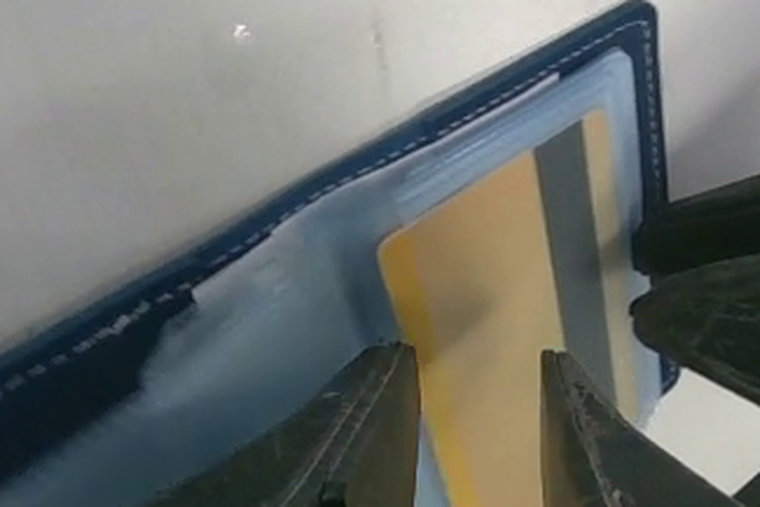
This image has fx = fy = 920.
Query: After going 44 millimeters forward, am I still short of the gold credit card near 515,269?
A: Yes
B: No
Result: B: No
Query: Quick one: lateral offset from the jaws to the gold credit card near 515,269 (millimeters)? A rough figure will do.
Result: 7 millimeters to the right
